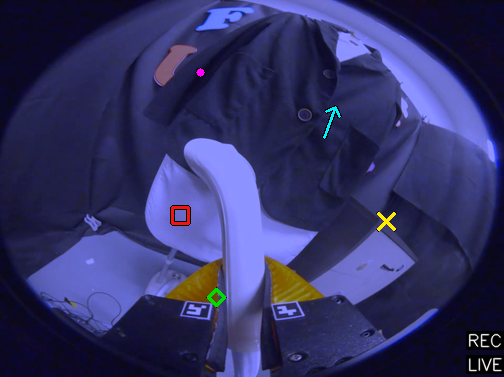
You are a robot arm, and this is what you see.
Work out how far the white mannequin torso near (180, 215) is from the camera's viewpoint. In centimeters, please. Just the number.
29.4
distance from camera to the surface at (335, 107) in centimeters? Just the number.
23.6
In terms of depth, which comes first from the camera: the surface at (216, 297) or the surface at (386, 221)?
surface at (216, 297)
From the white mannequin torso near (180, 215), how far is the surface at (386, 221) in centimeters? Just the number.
121.2
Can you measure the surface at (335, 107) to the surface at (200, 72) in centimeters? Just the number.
23.7
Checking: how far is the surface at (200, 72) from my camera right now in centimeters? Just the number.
21.6
